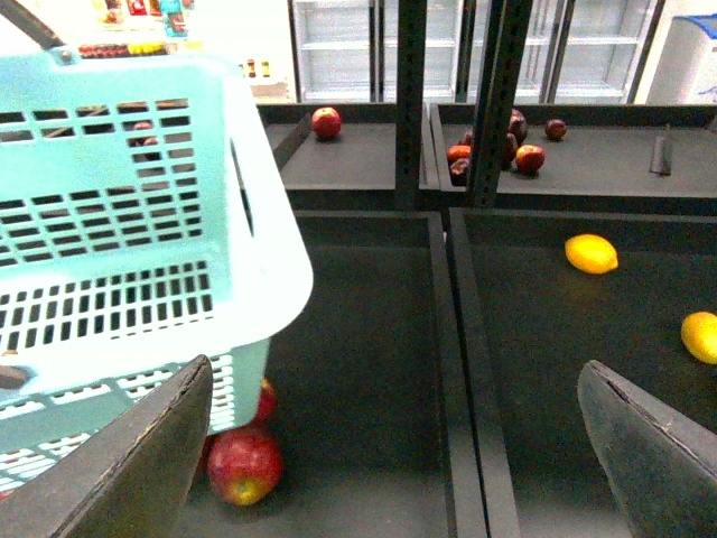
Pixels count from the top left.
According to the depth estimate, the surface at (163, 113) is 35 cm from the camera.
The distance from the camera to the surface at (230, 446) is 45 cm.
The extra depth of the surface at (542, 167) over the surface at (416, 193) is 25 cm.
